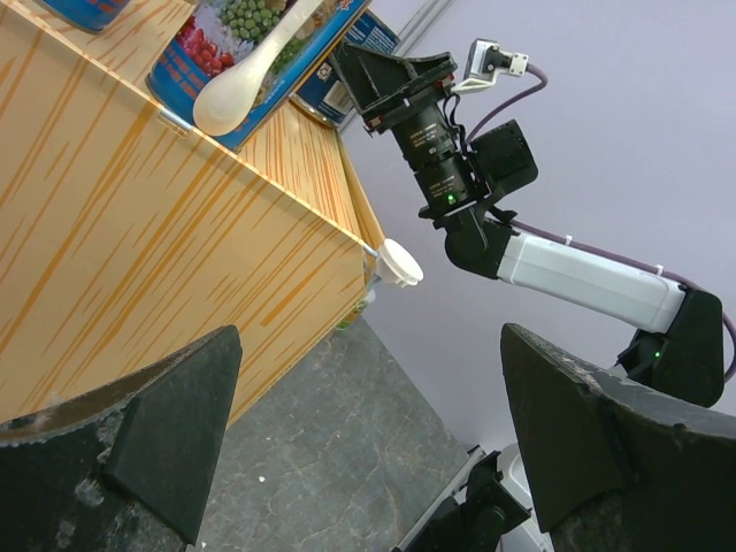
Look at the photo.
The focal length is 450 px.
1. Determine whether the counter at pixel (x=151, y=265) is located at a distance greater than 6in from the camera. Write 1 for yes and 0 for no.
1
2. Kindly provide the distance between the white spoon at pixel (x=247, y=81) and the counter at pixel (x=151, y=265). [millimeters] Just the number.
118
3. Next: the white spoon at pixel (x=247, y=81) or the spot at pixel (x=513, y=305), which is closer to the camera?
white spoon at pixel (x=247, y=81)
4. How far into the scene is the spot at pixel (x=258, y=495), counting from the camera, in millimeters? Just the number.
467
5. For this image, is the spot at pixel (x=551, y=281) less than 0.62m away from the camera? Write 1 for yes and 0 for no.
1
